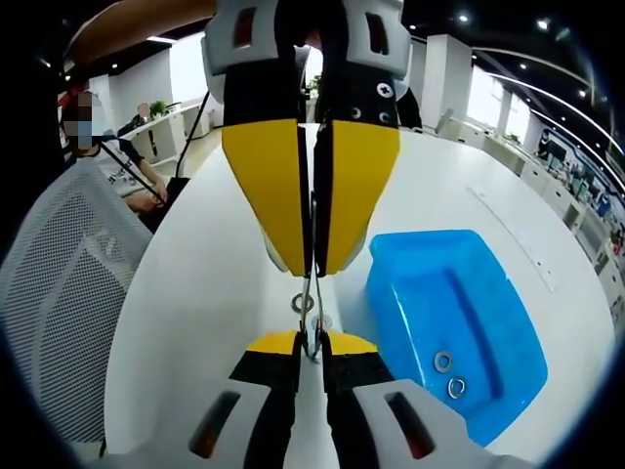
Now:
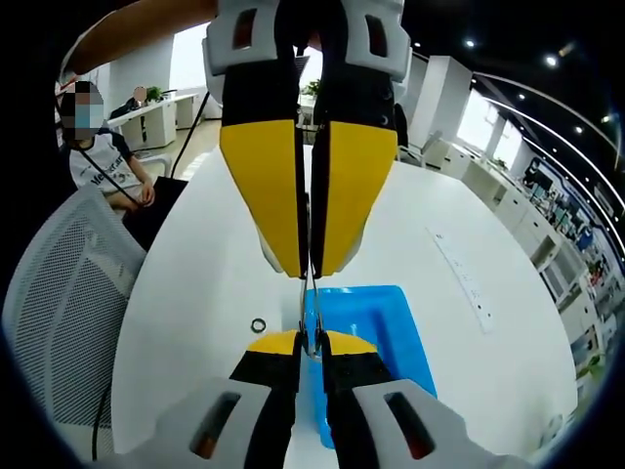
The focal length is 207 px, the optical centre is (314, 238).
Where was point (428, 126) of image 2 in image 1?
[438, 106]
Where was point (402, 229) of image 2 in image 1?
[445, 187]
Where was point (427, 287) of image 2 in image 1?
[487, 243]
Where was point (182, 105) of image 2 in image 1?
[188, 115]
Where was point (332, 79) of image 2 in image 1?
on the gripper
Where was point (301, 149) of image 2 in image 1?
on the gripper
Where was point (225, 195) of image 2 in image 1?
hidden
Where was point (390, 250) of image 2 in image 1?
[440, 206]
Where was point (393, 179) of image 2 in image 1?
[420, 146]
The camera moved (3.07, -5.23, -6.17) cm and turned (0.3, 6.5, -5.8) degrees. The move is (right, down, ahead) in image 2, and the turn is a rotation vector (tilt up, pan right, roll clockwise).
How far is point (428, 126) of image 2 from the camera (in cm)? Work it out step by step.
Match in image 1: (438, 106)
Lens distortion: too large to triangulate
Estimated depth ≈ 311.9 cm
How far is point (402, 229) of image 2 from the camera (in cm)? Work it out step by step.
Match in image 1: (445, 187)
Lens distortion: too large to triangulate
Estimated depth ≈ 42.8 cm
